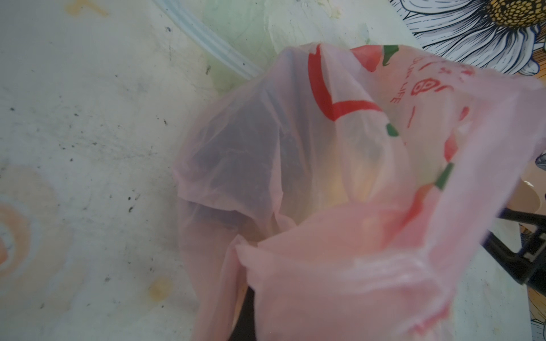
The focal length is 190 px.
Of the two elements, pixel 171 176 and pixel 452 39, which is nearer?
pixel 171 176

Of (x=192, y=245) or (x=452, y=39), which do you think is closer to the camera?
(x=192, y=245)

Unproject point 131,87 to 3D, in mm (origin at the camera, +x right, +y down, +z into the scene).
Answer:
(-88, -47, 125)

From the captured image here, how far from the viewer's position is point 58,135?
105mm

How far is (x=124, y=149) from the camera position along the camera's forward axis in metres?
0.118

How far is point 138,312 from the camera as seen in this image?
110 millimetres

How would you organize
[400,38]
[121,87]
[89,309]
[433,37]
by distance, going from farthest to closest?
[433,37] > [400,38] > [121,87] > [89,309]

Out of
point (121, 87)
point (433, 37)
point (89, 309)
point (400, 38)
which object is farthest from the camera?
point (433, 37)

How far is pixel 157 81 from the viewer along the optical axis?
13.4 cm

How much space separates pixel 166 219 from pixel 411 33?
50.8 centimetres

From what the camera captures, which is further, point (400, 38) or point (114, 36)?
point (400, 38)

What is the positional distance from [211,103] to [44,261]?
0.410 ft

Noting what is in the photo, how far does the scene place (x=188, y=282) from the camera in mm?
124

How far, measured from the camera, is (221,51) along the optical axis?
161 mm

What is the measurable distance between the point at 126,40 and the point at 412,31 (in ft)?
1.573

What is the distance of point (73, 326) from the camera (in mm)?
97

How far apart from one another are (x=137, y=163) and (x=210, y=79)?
0.261ft

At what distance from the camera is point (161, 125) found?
0.131m

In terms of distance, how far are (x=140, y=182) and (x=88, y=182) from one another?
0.081 feet

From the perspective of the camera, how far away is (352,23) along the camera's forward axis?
26.9 cm

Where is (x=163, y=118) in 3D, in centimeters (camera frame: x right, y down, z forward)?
(-7.0, -3.0, 13.2)

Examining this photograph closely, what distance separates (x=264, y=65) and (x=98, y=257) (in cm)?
17.9

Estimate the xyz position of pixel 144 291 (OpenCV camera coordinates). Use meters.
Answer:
(-0.072, 0.070, 0.112)
